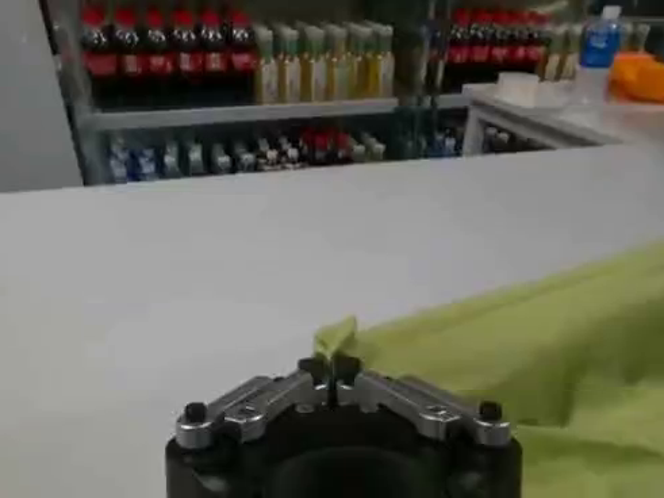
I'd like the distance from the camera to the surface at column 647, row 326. Approx. 28.5 centimeters
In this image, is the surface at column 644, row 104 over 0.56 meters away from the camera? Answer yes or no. Yes
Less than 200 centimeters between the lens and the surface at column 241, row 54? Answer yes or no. Yes
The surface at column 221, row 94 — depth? Approx. 124.5 centimeters
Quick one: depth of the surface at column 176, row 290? Approx. 37.1 centimeters
